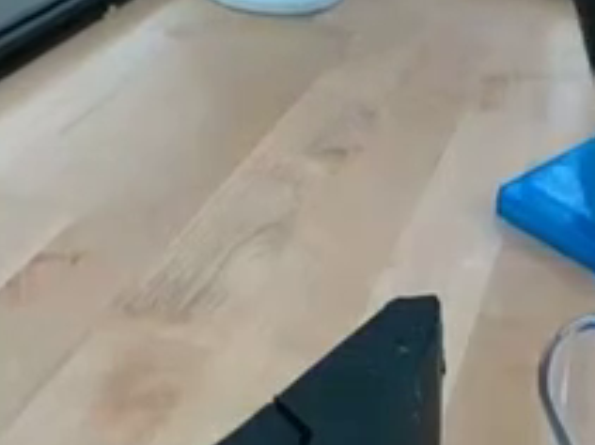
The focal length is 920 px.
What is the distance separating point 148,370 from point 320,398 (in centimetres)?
30.2

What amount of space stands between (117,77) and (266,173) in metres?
0.138

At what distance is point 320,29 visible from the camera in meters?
0.634

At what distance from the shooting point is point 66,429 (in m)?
0.349

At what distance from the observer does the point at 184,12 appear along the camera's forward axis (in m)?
0.651

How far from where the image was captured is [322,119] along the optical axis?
533 mm

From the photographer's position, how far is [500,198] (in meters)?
0.453

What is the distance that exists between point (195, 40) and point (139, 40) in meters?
0.035

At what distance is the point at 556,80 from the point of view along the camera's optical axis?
58.6 cm

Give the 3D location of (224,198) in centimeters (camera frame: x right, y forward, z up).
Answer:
(-3.4, 46.7, 1.3)

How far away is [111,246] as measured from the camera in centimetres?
43.5

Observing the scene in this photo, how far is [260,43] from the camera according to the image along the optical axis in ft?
2.010

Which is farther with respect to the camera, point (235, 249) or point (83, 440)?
point (235, 249)

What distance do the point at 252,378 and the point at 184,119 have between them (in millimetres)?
205

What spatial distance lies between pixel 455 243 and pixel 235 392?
0.446 ft

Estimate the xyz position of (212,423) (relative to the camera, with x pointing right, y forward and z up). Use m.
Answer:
(-0.029, 0.350, -0.073)

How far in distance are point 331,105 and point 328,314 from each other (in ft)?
0.607

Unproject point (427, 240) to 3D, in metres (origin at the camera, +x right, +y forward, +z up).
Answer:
(0.064, 0.440, -0.009)

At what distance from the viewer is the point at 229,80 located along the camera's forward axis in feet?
1.870
